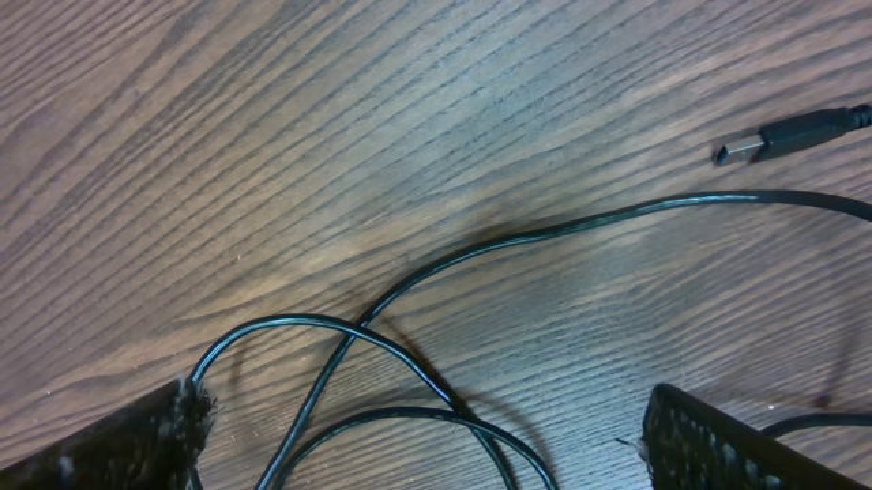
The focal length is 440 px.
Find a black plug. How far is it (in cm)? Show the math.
Pixel: (797, 134)
Edge pixels: (789, 119), (798, 151)
Size in the image = √((798 − 789)² + (151 − 119)²) = 33 px
Real size ≈ 1.2 cm
Distance from the camera = focal length × real size ÷ size in the image = 440 × 1.2 ÷ 33 = 16.0 cm
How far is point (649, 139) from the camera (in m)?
0.174
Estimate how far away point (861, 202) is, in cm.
16.6
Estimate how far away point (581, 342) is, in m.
0.188
